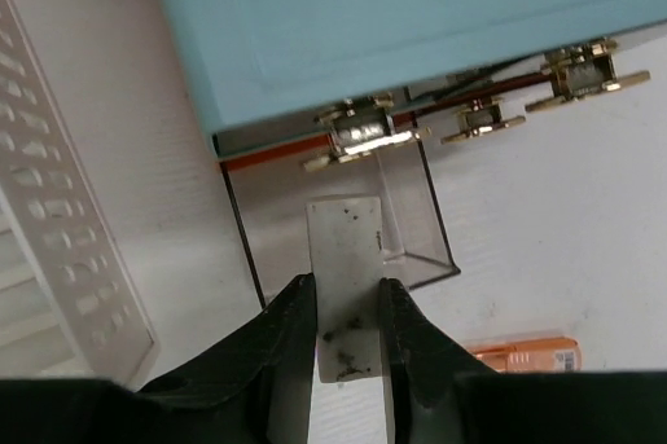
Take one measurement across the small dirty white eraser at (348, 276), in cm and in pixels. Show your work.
Actual size ≈ 5.4 cm
Opposite edges: (342, 196), (356, 378)
Size in pixels = √((356 - 342)² + (378 - 196)²) = 183 px
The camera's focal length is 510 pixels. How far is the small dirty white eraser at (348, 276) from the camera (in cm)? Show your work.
Depth = focal length · actual size / size in pixels = 510 · 5.4 / 183 = 15.0 cm
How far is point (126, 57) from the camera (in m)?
0.234
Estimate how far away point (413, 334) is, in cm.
9.7
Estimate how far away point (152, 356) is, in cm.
23.0
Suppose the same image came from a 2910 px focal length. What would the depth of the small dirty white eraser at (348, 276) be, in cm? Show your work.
Depth = focal length · actual size / size in pixels = 2910 · 5.4 / 183 = 85.9 cm
